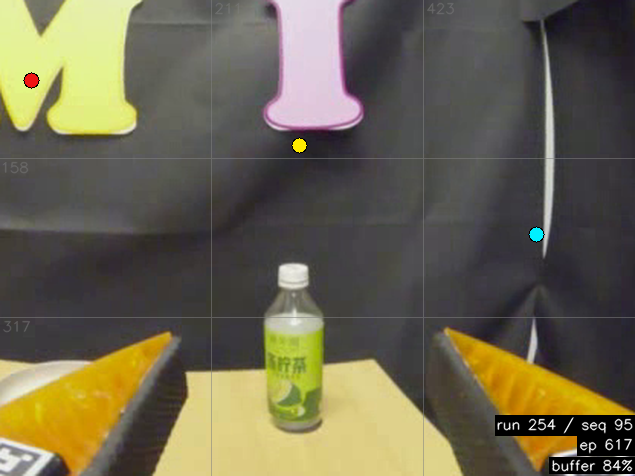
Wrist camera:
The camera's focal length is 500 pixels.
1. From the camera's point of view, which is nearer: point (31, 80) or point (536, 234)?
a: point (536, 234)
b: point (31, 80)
b
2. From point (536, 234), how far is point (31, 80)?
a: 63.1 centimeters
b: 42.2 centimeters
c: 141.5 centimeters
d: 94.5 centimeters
d
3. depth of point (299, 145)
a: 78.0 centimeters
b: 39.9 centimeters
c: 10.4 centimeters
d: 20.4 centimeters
a
